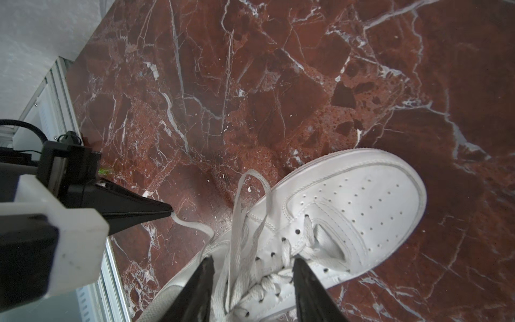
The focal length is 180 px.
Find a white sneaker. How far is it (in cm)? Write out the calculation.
Position in the image: (346, 207)
Edge pixels: (155, 297), (412, 168)
Size in pixels = sqrt((412 - 155)^2 + (297 - 168)^2) = 288 px
Physical size ≈ 24.0 cm
Depth = focal length * physical size / size in pixels = 180 * 24.0 / 288 = 15.0 cm
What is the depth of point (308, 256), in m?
0.133
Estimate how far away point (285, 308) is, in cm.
14.0
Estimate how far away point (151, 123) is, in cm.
31.6
